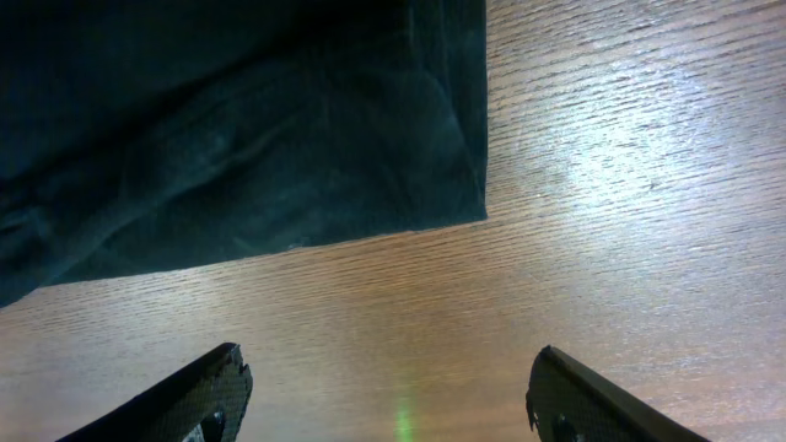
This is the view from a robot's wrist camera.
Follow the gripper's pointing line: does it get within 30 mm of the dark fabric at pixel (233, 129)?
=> No
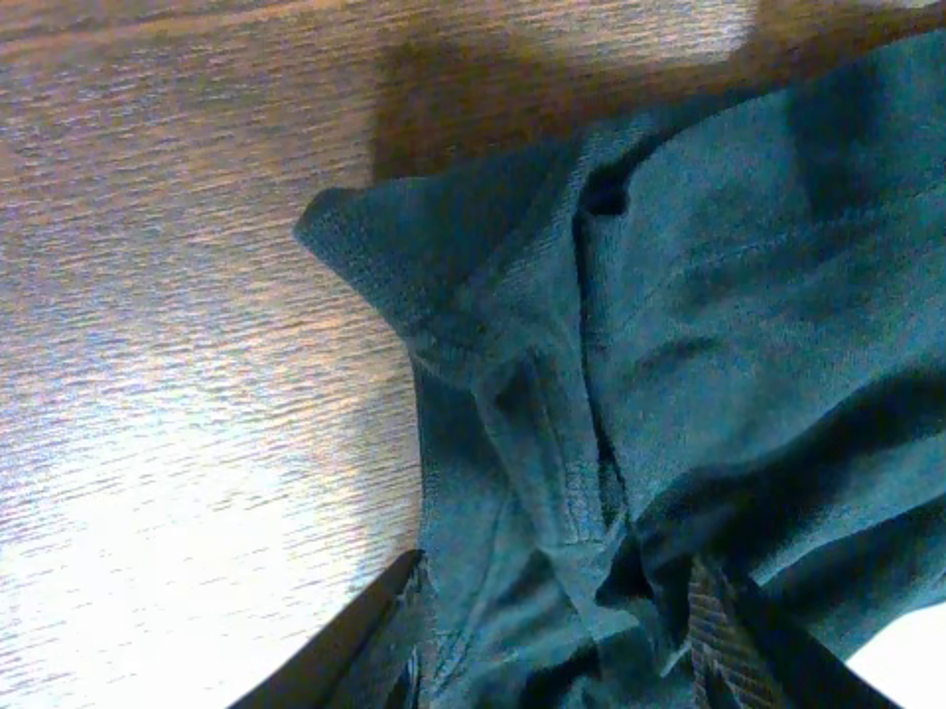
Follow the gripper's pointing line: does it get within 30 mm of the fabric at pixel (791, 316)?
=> No
